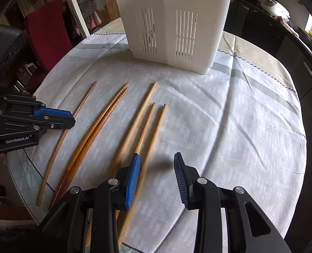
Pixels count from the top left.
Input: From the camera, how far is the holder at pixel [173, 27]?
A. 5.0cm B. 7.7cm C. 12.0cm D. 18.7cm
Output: C
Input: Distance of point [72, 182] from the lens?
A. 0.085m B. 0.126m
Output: B
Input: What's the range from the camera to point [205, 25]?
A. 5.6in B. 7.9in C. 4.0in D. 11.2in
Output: C
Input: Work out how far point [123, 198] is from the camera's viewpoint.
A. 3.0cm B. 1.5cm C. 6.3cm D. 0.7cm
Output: C
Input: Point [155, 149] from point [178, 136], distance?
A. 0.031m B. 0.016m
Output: A
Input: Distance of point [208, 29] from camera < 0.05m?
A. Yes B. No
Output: B
